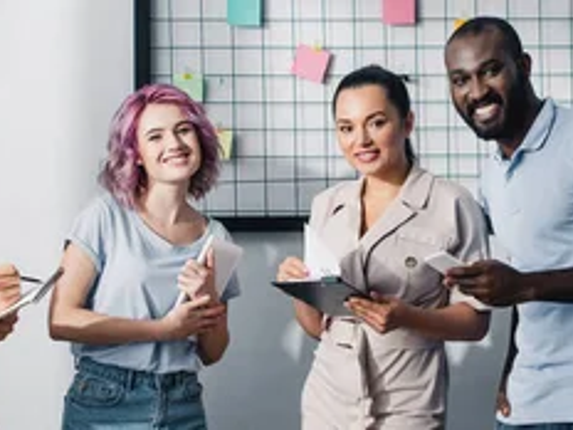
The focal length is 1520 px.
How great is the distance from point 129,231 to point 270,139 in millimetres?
705

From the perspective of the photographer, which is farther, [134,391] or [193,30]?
[193,30]

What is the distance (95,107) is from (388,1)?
663 millimetres

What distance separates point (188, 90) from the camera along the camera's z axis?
322 cm

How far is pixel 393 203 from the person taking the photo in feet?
8.38

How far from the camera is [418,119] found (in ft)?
10.6

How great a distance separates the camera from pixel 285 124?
324 cm

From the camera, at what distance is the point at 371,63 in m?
3.21

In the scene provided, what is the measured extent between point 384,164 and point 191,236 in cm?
36

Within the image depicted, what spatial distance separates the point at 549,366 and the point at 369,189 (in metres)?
0.48

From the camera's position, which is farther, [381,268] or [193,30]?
[193,30]

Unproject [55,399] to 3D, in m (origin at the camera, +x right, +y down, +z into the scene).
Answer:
(-0.49, 0.39, 3.29)

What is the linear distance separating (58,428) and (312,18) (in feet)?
3.37

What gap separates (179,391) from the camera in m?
2.58

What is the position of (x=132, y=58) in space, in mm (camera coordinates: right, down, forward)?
(-328, -333, 3258)

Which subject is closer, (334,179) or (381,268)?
(381,268)

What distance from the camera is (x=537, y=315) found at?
2364 millimetres

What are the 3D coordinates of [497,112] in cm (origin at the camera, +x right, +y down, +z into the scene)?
(33, -16, 236)

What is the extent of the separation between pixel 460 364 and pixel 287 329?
14.8 inches

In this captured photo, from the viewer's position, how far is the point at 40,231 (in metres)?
3.28

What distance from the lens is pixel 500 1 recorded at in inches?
126
